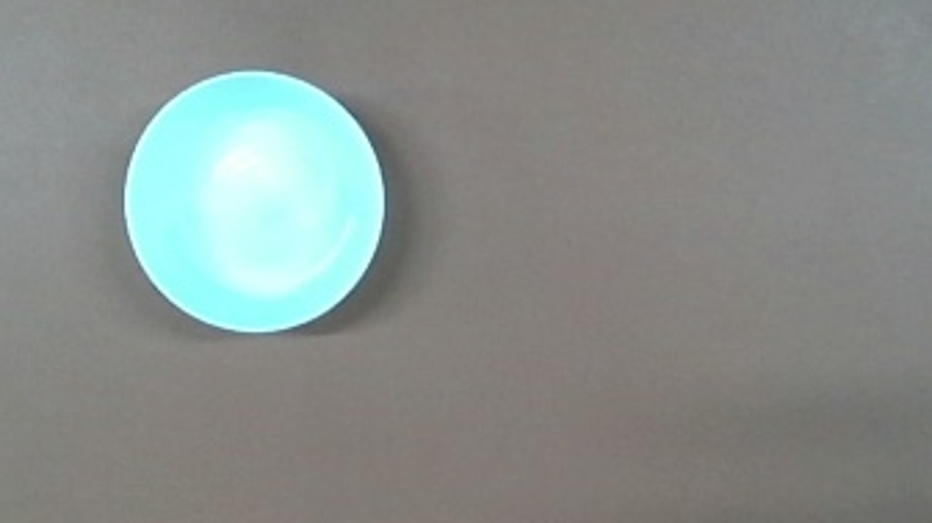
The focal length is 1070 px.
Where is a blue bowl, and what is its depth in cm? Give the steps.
Location: (253, 178)
Edge pixels: (125, 202), (383, 202)
Span in pixels = 383 − 125 = 258 px
Actual span ≈ 12.5 cm
Depth = focal length × actual span ÷ span in pixels = 1070 × 12.5 ÷ 258 = 51.8 cm
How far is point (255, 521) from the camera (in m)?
0.555
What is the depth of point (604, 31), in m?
0.529
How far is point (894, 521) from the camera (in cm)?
54.8
